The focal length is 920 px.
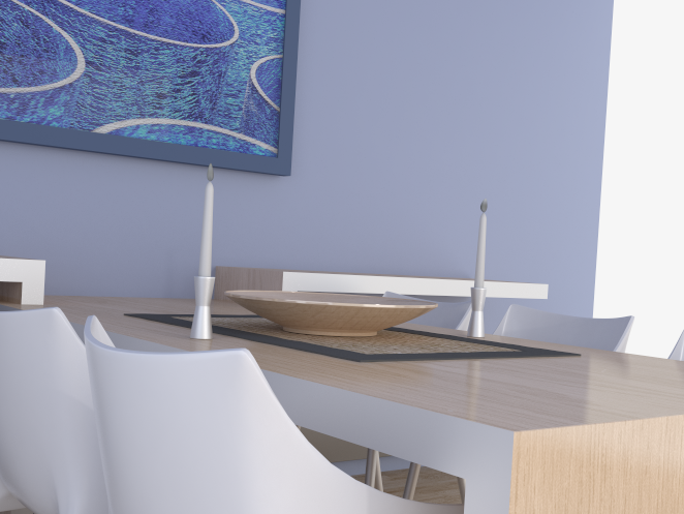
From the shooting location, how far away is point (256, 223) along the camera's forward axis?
3479mm

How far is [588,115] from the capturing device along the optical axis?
458 centimetres

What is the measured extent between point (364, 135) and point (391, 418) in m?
2.71

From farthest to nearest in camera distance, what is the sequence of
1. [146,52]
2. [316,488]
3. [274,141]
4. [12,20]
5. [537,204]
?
[537,204] > [274,141] > [146,52] > [12,20] > [316,488]

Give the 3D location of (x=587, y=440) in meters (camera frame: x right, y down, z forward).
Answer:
(0.28, 0.21, 1.04)

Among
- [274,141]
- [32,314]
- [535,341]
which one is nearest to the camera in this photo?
[32,314]

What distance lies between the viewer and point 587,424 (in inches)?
41.1

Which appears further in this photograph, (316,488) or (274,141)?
(274,141)

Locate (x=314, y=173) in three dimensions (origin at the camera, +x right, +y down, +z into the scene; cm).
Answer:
(-11, -33, 362)

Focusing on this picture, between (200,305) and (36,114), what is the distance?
1399mm

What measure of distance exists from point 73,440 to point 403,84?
8.87 feet

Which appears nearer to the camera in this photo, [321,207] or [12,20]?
[12,20]

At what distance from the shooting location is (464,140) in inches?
161

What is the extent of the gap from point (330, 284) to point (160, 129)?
2.56ft

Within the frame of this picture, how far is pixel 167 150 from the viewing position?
10.4 feet

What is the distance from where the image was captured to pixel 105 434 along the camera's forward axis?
1149 mm

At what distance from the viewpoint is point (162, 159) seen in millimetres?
3175

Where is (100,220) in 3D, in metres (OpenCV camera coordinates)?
(-0.81, -0.12, 3.13)

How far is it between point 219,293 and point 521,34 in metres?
1.97

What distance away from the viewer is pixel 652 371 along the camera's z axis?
167cm

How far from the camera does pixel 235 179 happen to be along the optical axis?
11.2 feet

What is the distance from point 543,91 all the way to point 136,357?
3.66 m

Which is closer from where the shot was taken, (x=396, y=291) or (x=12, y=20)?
(x=12, y=20)
